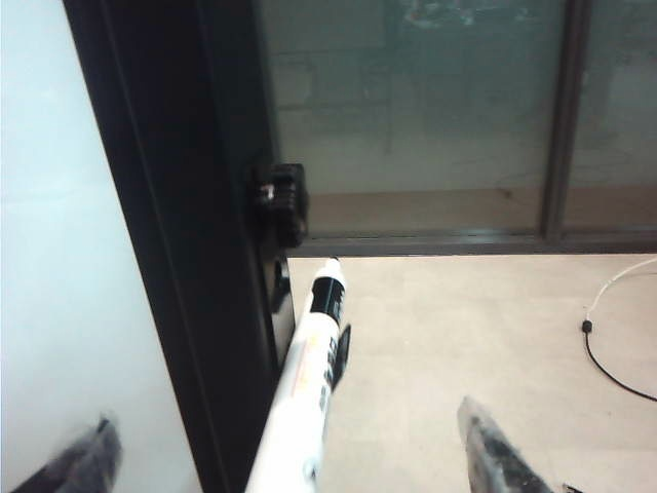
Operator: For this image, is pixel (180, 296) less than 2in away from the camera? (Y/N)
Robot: N
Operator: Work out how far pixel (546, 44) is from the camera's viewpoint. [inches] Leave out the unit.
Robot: 62.5
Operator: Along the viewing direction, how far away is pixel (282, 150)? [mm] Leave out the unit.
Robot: 1787
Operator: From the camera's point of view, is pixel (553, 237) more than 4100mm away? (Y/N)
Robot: N
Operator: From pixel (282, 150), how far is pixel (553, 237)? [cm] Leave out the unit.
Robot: 113.2
